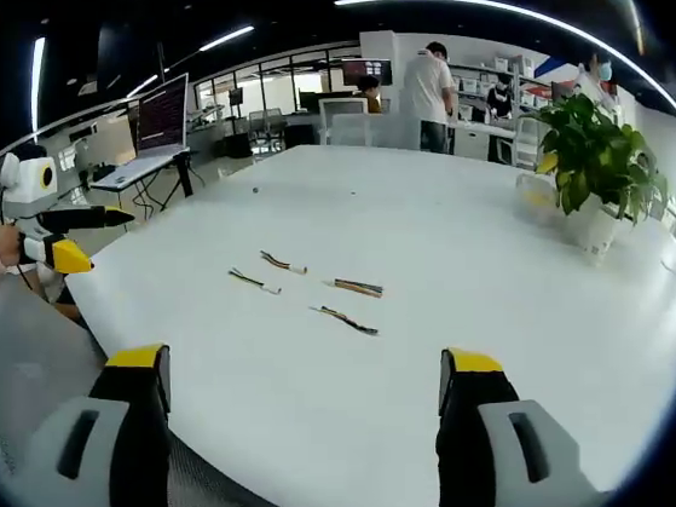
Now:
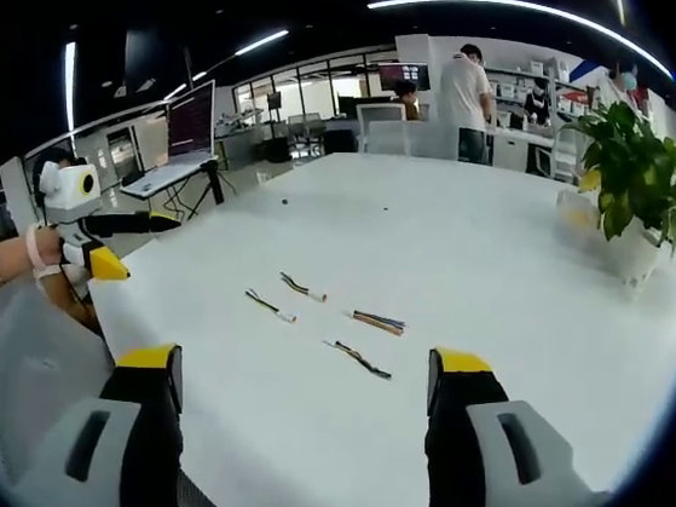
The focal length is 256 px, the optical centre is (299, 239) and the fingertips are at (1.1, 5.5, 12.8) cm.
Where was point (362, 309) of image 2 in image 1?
[343, 278]
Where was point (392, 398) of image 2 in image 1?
[381, 353]
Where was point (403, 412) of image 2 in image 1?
[392, 368]
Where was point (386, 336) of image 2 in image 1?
[367, 299]
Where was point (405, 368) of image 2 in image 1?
[390, 327]
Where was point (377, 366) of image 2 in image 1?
[363, 324]
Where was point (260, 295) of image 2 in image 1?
[243, 273]
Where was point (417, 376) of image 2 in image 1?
[402, 335]
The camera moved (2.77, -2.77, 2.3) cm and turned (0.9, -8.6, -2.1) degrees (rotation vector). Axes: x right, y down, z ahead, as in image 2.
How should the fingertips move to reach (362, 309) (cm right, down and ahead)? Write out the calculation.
Match in image 1: (343, 278)
Lens distortion: too large to triangulate
Depth ~ 31.7 cm
Right of the camera ~ 8.2 cm
Down from the camera ~ 9.1 cm
Offset = (right, down, depth) - fingertips = (8.2, 9.1, 31.7) - (1.1, 5.5, 12.8) = (7.1, 3.6, 18.9) cm
Would the fingertips close on that exact spot? no
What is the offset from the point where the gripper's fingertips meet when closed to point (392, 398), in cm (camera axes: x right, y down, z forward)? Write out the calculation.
Match in image 1: (381, 353)
Lens distortion: too large to triangulate
Depth ~ 20.1 cm
Right of the camera ~ 9.0 cm
Down from the camera ~ 15.4 cm
Offset = (right, down, depth) - fingertips = (9.0, 15.4, 20.1) - (1.1, 5.5, 12.8) = (7.9, 9.9, 7.3) cm
Would the fingertips close on that exact spot? no
